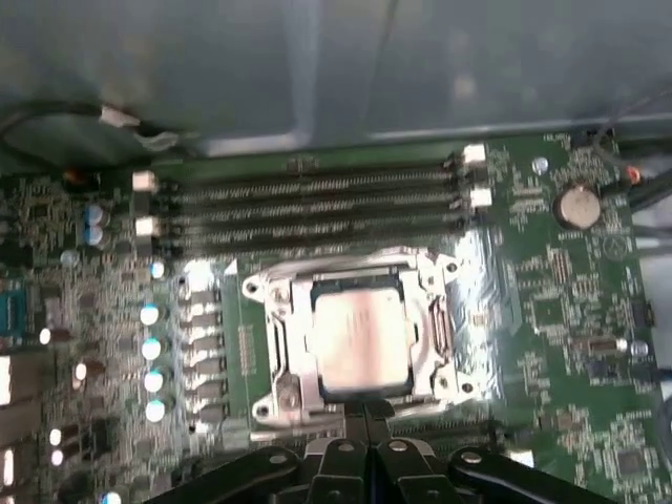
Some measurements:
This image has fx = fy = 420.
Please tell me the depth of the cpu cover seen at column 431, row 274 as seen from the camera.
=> 19.3 centimeters
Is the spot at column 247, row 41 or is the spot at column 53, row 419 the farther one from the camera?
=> the spot at column 53, row 419
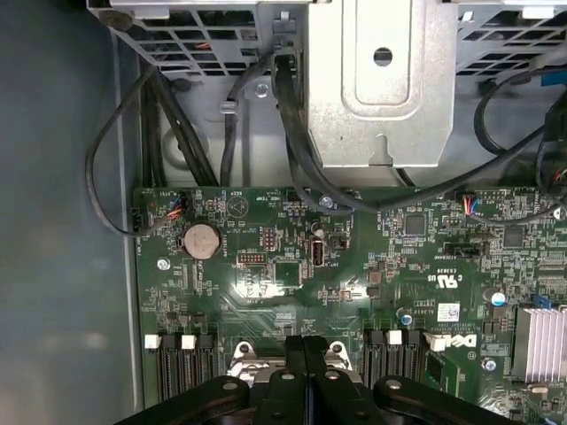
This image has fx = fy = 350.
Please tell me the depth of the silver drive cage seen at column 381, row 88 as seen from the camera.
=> 11.5 centimeters
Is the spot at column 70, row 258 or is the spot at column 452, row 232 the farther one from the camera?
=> the spot at column 452, row 232
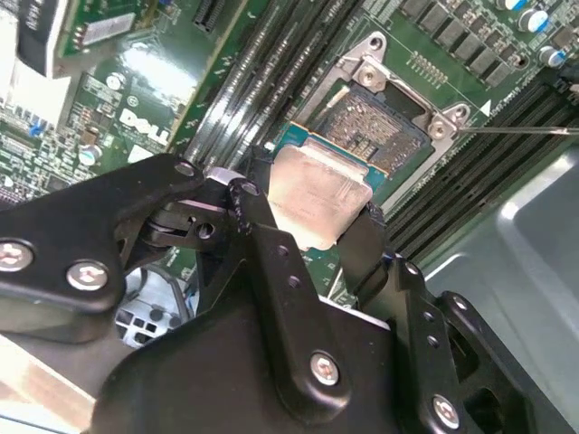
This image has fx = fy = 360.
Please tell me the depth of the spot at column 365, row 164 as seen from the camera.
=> 14.2 centimeters
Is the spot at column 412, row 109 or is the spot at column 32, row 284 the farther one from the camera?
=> the spot at column 412, row 109
